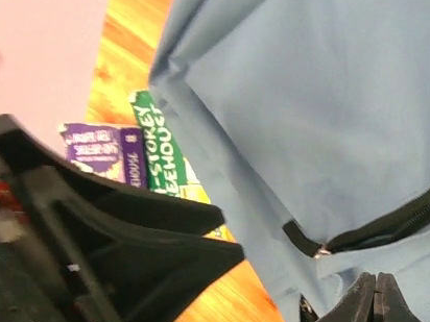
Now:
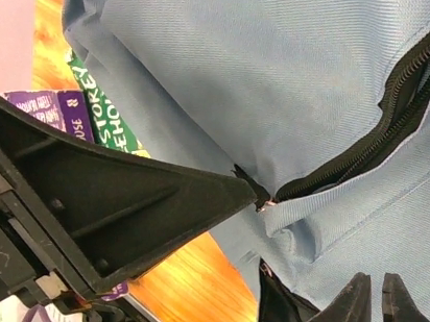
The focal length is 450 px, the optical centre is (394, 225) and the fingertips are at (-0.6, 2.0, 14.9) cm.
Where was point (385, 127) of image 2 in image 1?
out of view
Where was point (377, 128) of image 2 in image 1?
[429, 193]
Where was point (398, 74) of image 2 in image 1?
out of view
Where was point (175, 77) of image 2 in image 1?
[245, 133]
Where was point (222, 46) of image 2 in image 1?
[293, 111]
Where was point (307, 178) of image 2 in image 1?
[359, 231]
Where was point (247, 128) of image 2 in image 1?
[306, 183]
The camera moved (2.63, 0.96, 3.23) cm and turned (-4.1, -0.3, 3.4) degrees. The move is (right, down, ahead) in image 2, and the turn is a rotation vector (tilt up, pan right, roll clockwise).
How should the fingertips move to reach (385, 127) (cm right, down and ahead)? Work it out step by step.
In image 1: out of view, so can't triangulate
Depth by eye ≈ 19.9 cm
Right of the camera = (x - centre x) × depth / focal length = (385 - 394) × 19.9 / 450 = -0.4 cm
Down from the camera = (y - centre y) × depth / focal length = (127 - 225) × 19.9 / 450 = -4.3 cm
Offset = (right, down, depth) - fingertips = (-0.4, -4.3, 19.9) - (-0.6, 2.0, 14.9) = (0.2, -6.3, 5.0) cm
Between the fingers? no
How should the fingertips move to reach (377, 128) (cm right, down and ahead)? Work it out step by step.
In image 1: (429, 193)
Lens distortion: small
Without the rotation = (429, 193) rotated by (4.1, 0.3, -3.4) degrees = (429, 158)
Disparity in x = 429 - 377 = 52 px
Pixels from centre = 429 - 394 = 35 px
Depth = (focal length × move right - pixels from centre × move ahead) / disparity = (450 × 2.63 - 35 × 3.23) / 52 = (1183.5 - 113.05) / 52 = 1070.45 / 52 = 20.6 cm
Right of the camera = (x - centre x) × depth / focal length = (377 - 394) × 20.6 / 450 = -0.8 cm
Down from the camera = (y - centre y) × depth / focal length = (128 - 225) × 20.6 / 450 = -4.4 cm
Offset = (right, down, depth) - fingertips = (-0.8, -4.4, 20.6) - (-0.6, 2.0, 14.9) = (-0.2, -6.4, 5.7) cm
Between the fingers? no
